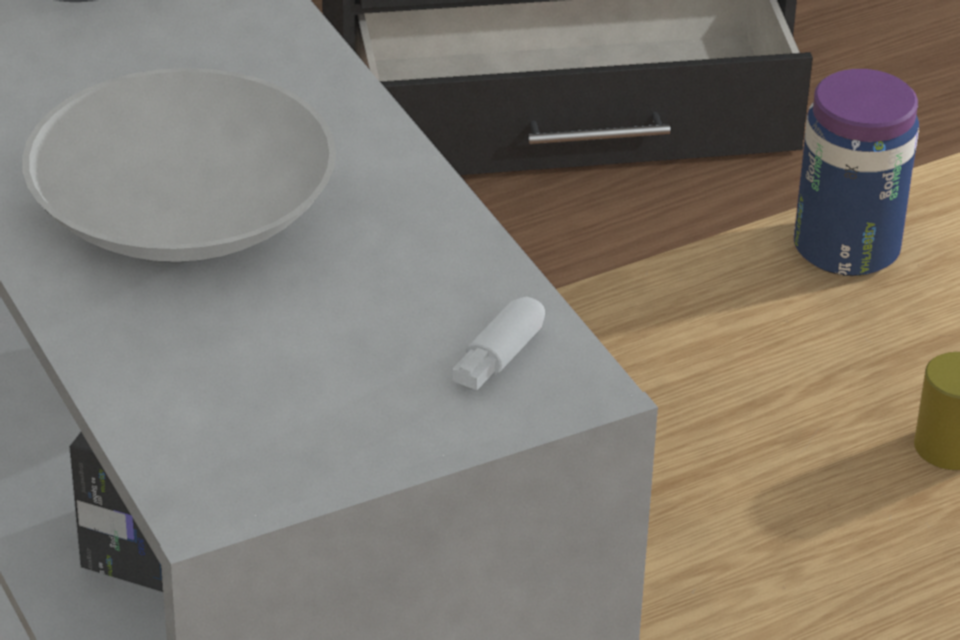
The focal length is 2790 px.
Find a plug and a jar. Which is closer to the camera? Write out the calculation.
Plug: pixel (499, 342), depth ≈ 114.6 cm
Jar: pixel (856, 172), depth ≈ 188.8 cm
Depths: 114.6 < 188.8
Closer: plug
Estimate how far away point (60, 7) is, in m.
1.36
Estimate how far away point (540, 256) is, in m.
3.13
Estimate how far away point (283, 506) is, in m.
1.09
